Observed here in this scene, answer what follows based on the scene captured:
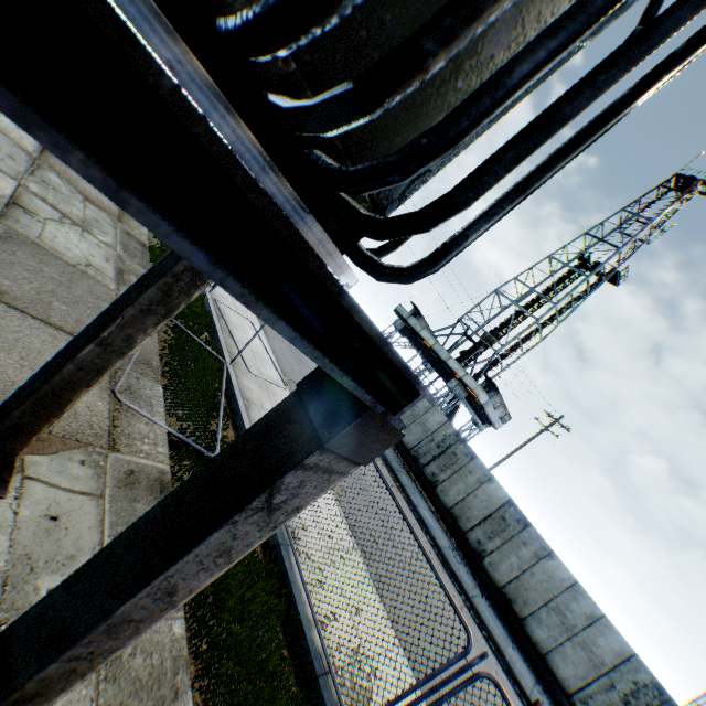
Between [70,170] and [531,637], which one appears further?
[531,637]

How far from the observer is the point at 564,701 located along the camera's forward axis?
12734 millimetres

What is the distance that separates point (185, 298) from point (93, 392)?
3.20m

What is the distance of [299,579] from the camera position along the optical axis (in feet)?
19.4

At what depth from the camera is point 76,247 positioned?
714 cm

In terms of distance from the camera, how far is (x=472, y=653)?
10.3 metres

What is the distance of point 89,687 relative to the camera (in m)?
2.88

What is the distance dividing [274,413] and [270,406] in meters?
8.61

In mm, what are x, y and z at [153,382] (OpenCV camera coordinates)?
(-3514, 516, 6230)

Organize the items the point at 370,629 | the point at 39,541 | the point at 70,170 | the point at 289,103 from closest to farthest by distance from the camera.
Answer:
the point at 289,103
the point at 39,541
the point at 370,629
the point at 70,170

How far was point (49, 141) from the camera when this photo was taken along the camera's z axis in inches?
19.1

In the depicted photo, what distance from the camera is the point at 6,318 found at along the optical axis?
182 inches

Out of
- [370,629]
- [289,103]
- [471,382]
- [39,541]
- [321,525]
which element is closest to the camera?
[289,103]

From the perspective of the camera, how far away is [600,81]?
1049mm

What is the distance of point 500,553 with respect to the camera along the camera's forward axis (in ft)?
51.6

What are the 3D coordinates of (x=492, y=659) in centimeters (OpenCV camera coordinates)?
(445, 977, 1127)

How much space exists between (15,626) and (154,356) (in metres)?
5.77

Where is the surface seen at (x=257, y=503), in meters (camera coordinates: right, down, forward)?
(-0.36, 0.57, 1.34)

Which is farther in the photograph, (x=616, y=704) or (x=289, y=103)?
(x=616, y=704)

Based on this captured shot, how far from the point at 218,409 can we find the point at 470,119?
7675 mm

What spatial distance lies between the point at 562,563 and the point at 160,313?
706 inches

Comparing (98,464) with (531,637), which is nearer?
(98,464)

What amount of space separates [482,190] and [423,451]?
1979cm
